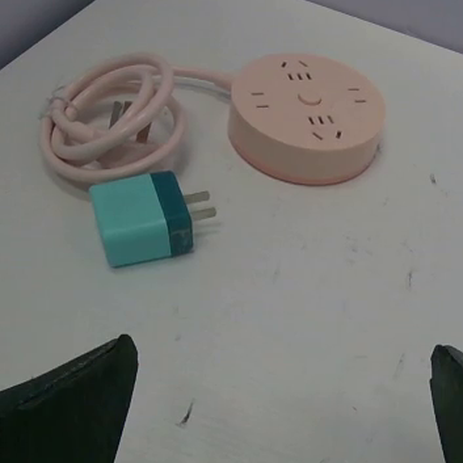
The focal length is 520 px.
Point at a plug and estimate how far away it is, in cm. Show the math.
Position in the image: (144, 218)
Endpoints: (146, 174), (165, 258)
Size in pixels = √((165 − 146)² + (258 − 174)²) = 86 px
True size ≈ 4.5 cm
Depth = focal length × true size ÷ size in pixels = 520 × 4.5 ÷ 86 = 27.2 cm
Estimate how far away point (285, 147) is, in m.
0.302
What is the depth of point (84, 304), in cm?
25.1
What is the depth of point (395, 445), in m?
0.236
